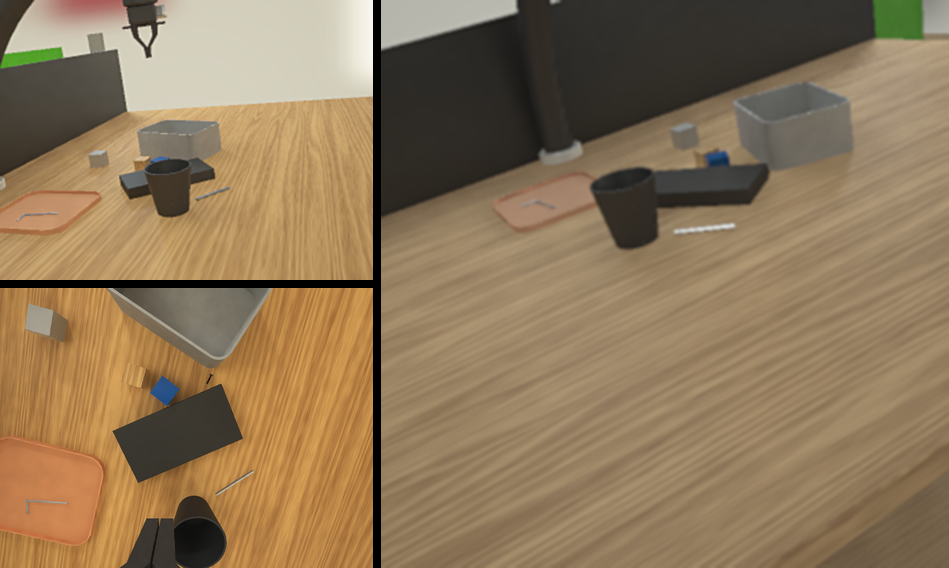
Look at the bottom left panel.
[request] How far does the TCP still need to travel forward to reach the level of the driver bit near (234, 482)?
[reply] 27.9 centimetres along the approach axis.
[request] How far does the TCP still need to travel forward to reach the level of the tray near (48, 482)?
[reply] 27.8 centimetres along the approach axis.
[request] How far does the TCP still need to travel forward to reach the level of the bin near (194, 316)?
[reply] 28.5 centimetres along the approach axis.
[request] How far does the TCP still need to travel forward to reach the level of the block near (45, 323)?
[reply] 24.8 centimetres along the approach axis.
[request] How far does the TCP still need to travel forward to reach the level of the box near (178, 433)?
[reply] 25.9 centimetres along the approach axis.
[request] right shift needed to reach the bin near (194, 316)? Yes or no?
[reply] Yes.
